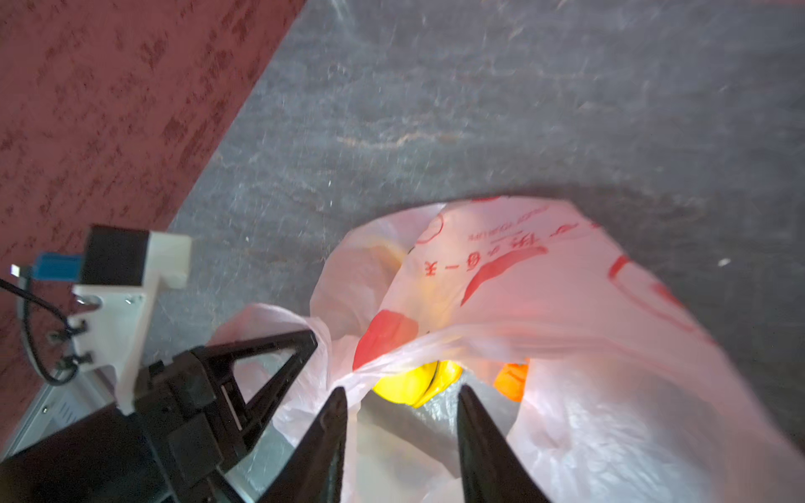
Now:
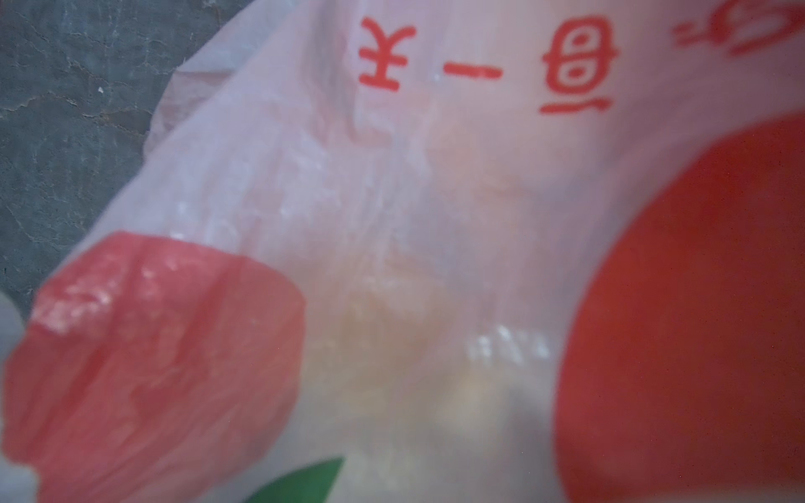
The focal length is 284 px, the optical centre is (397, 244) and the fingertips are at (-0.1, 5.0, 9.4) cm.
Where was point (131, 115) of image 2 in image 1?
[263, 253]
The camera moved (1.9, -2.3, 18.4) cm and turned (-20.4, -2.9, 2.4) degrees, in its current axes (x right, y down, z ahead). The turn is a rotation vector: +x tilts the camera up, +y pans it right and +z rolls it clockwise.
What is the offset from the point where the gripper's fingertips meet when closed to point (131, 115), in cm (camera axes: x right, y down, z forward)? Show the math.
In image 1: (263, 253)
Lens distortion: small
With the camera's turn undone = (263, 253) rotated by (20.4, 2.9, -2.4) degrees = (272, 155)
Disparity in x = 272 − 131 = 141 px
Pixels from centre = 272 − 397 = -125 px
Depth = (focal length × move right − pixels from centre × move ahead) ÷ disparity = (284 × 1.9 − (-125) × 18.4) ÷ 141 = (539.6 − (-2300)) ÷ 141 = 2839.6 ÷ 141 = 20.1 cm
Right of the camera ≈ -18.9 cm
Down from the camera ≈ -8.6 cm
From the fingertips = (right, down, depth) − fingertips = (-18.9, -8.6, 20.1) − (-0.1, 5.0, 9.4) = (-18.8, -13.6, 10.7) cm
Between the fingers? no
